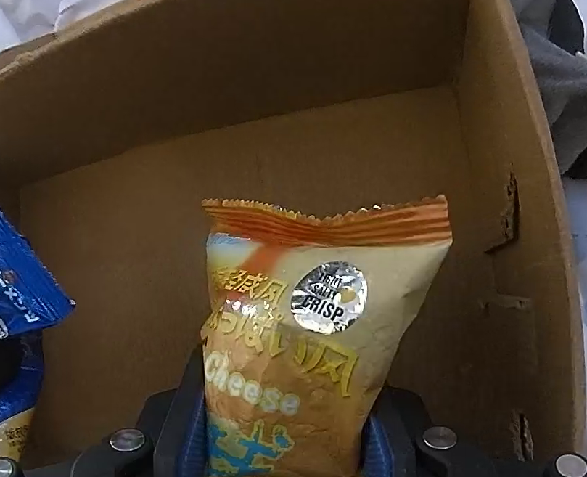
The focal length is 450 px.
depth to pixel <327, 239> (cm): 10.1
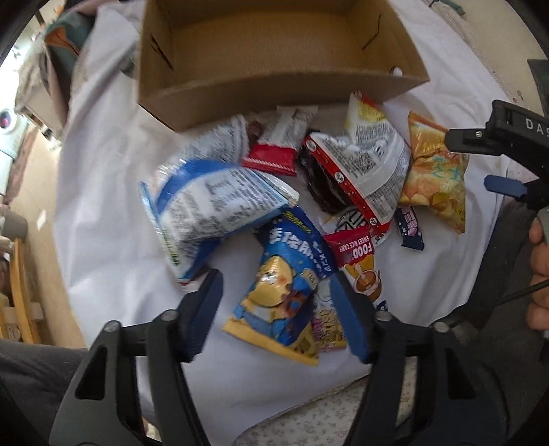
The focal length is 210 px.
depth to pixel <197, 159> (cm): 13.9
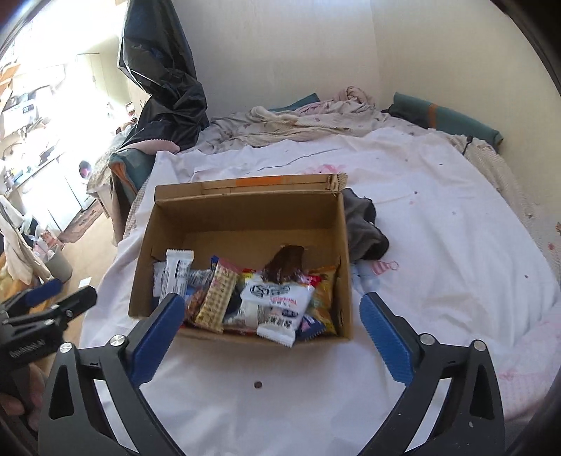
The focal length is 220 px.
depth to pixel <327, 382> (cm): 21.9
